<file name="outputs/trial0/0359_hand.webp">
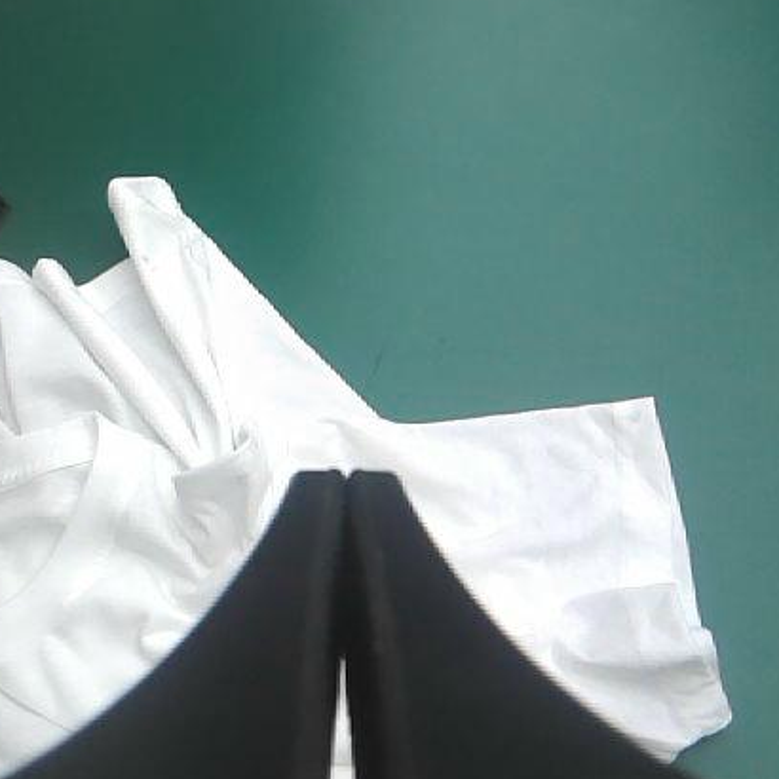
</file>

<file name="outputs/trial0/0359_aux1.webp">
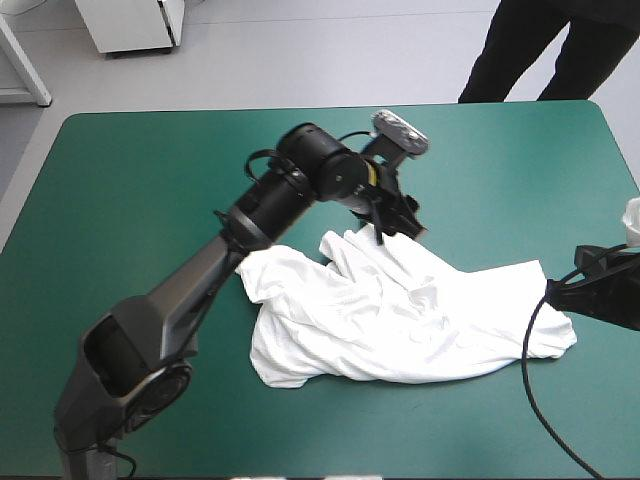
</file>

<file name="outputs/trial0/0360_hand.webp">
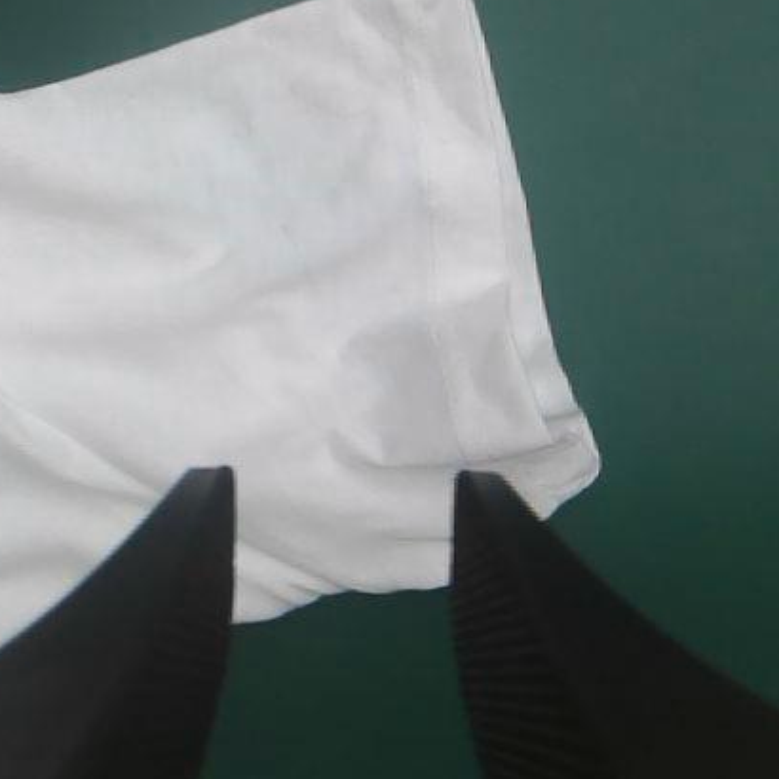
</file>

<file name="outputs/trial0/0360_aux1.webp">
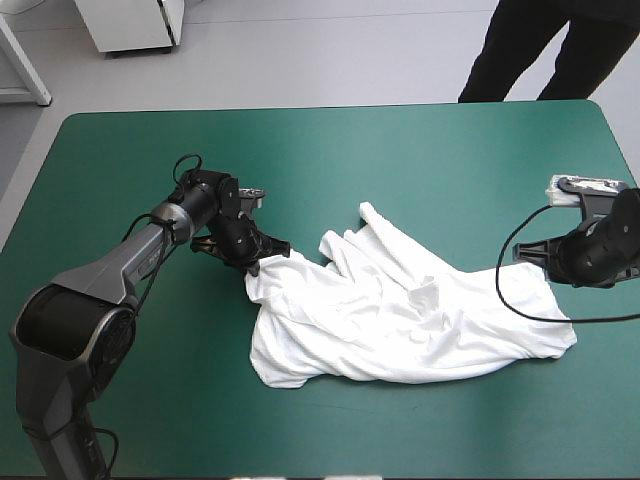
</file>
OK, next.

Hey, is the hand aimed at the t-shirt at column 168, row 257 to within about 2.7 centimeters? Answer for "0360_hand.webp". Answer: no
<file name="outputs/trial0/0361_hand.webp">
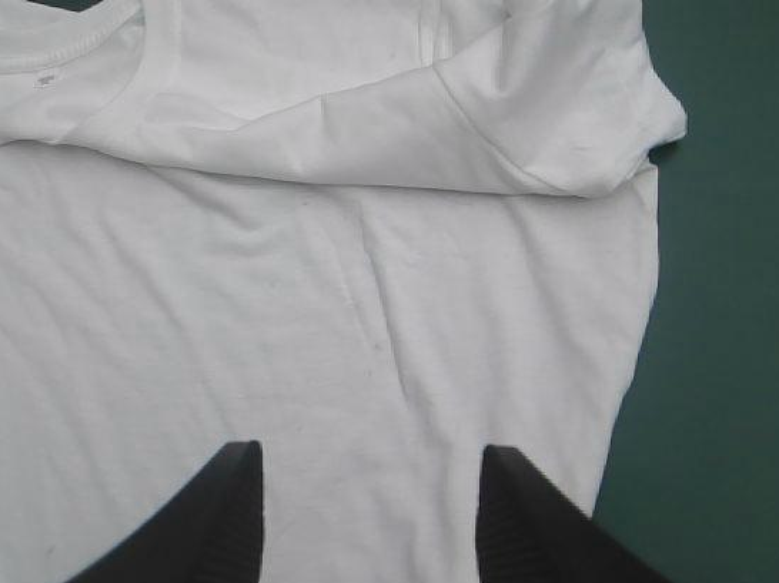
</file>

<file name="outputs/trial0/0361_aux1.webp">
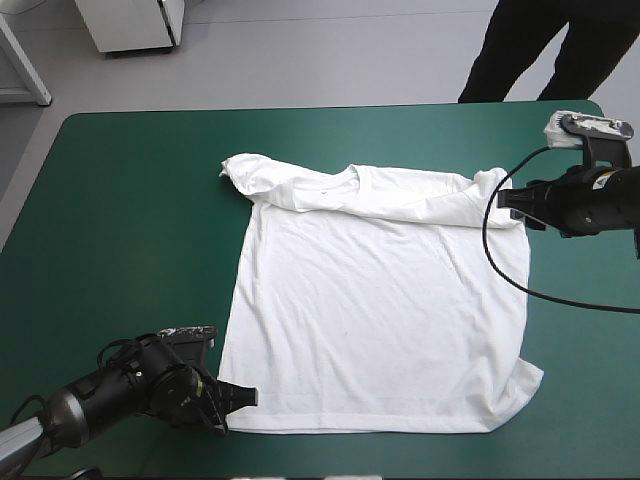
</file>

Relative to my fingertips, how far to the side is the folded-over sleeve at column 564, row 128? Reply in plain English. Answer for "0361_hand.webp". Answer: 10.5 centimeters to the right to line up with the folded-over sleeve at column 564, row 128.
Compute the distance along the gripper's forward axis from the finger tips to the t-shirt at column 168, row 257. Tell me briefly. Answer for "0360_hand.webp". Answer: 15.3 centimeters in the pointing direction.
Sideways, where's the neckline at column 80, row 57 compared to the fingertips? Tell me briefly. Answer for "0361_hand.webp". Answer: 18.6 centimeters to the left, more or less.
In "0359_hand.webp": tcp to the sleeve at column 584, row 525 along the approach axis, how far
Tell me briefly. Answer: About 27.6 centimeters.
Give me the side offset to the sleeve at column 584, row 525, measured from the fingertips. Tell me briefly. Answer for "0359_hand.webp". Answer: About 11.6 centimeters to the right, I think.
